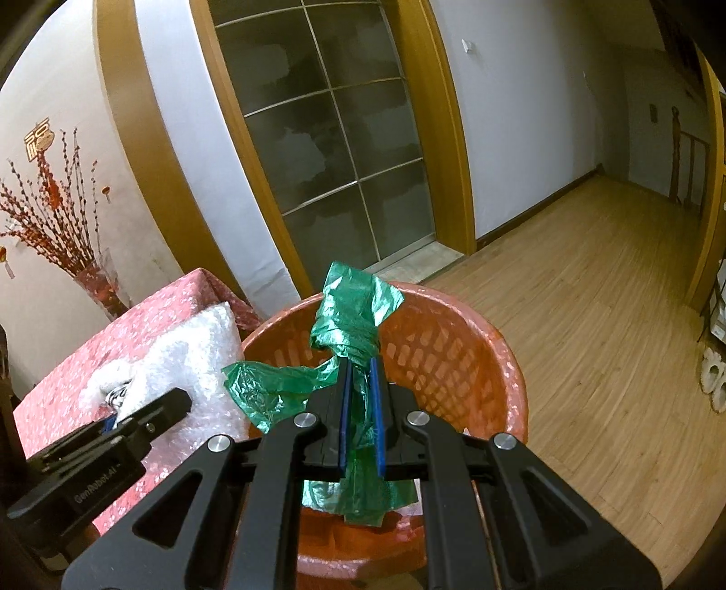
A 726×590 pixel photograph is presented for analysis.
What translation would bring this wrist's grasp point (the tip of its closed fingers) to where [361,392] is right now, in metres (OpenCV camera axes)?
(-0.001, 0.004, -0.015)

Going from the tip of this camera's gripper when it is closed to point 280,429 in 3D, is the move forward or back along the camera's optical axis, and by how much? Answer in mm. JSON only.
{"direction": "back", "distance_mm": 58}

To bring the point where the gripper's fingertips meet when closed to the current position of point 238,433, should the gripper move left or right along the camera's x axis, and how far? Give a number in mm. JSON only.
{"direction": "left", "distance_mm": 66}

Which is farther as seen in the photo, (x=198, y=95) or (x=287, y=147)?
(x=287, y=147)

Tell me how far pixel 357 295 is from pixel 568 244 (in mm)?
1863

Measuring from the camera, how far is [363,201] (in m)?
1.43

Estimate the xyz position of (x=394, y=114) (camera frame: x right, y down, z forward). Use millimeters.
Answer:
(173, -969, 1260)

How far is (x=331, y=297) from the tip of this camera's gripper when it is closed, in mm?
47

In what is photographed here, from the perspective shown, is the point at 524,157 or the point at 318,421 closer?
the point at 318,421

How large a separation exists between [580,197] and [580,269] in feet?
4.09

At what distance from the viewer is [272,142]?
1070mm

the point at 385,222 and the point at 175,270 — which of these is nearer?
the point at 175,270

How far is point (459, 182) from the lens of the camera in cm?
131.7

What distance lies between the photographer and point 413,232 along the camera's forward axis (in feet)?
5.50

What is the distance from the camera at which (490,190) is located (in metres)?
1.45

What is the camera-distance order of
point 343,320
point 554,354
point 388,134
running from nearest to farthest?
point 343,320, point 554,354, point 388,134

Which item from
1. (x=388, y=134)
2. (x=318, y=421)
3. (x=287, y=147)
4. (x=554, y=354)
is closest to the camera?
(x=318, y=421)

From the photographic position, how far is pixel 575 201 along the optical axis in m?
1.82

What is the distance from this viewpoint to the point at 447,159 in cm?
128.9

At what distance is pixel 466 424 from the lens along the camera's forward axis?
0.28 meters

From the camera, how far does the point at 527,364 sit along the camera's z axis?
0.94m

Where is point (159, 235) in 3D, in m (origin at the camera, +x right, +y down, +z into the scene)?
(-0.704, -0.211, 0.770)

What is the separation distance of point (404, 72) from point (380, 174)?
0.62 metres

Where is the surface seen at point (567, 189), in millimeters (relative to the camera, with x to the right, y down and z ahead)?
(1893, -978, 1931)

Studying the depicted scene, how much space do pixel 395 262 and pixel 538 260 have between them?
0.88 meters

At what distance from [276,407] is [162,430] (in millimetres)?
71

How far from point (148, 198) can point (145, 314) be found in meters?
0.55
